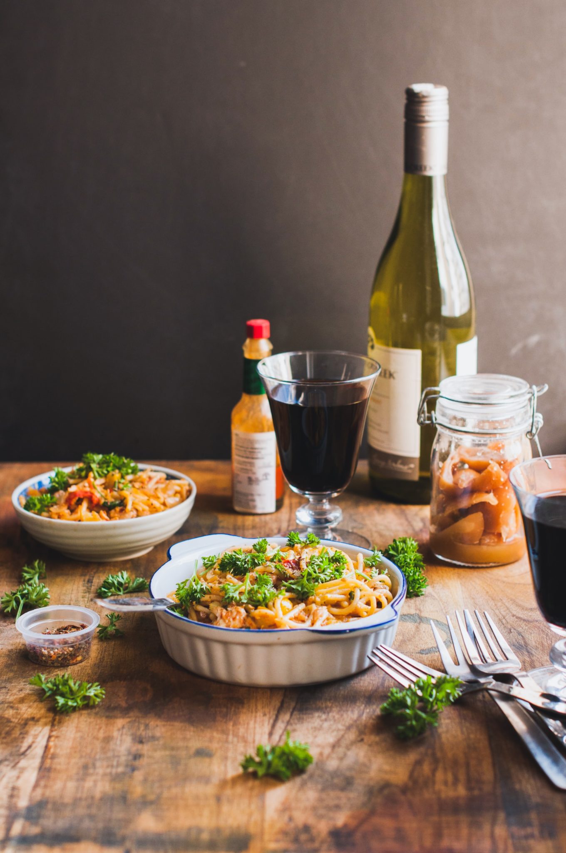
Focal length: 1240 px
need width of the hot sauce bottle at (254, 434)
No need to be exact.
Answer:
Approximately 31 mm.
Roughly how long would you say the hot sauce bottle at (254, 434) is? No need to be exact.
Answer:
Approximately 142 mm.
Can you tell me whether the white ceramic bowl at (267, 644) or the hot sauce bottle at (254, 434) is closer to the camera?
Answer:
The white ceramic bowl.
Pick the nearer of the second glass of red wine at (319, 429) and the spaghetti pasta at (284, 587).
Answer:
The spaghetti pasta.
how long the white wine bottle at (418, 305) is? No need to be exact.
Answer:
Approximately 312 mm.
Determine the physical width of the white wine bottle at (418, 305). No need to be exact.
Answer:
Approximately 77 mm.
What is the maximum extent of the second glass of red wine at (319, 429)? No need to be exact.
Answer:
Approximately 126 mm.
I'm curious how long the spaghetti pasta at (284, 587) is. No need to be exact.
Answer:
Approximately 126 mm.
